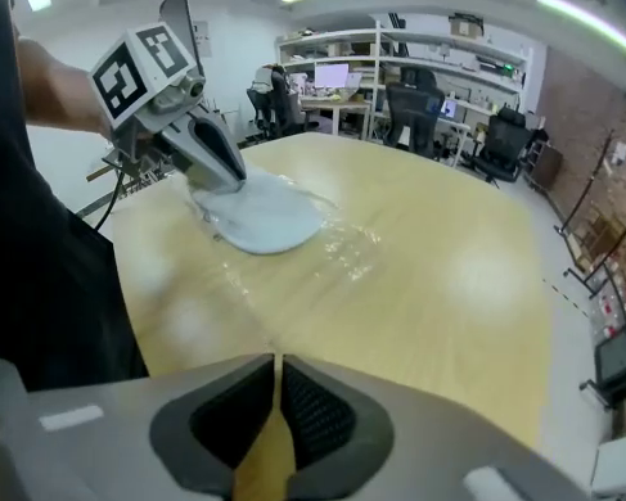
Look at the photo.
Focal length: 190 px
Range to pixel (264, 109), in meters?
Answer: ~2.487 m
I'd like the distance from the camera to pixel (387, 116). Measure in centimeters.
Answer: ~236.5 cm
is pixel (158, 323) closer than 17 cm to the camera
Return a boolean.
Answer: true
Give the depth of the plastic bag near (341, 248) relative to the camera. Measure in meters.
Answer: ~0.181 m
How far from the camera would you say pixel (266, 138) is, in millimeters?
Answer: ~3213 mm
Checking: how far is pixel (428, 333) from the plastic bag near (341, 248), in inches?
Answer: ~3.9 in
